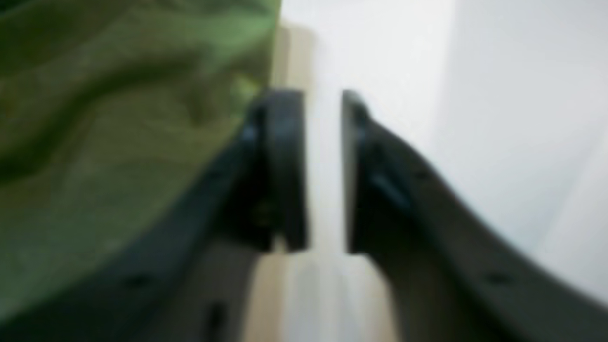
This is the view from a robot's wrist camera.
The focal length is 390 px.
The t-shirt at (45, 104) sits 162 millimetres from the camera.
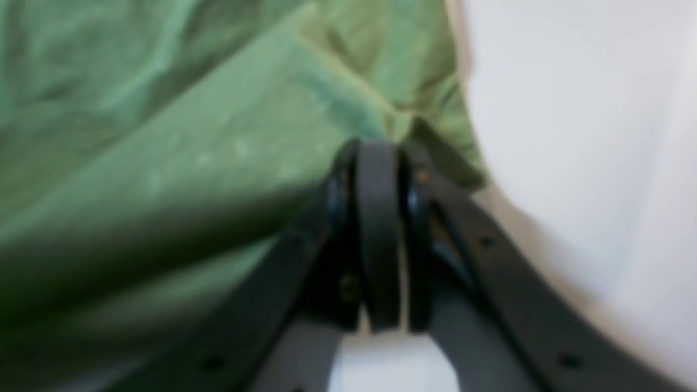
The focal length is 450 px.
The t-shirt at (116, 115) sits 185 millimetres from the camera.
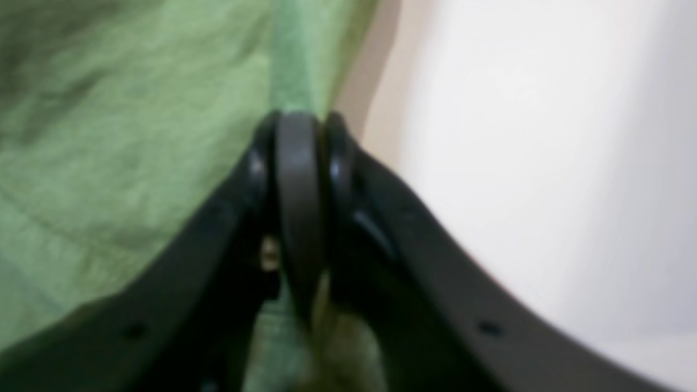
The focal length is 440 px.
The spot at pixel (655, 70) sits 117 millimetres from the camera.
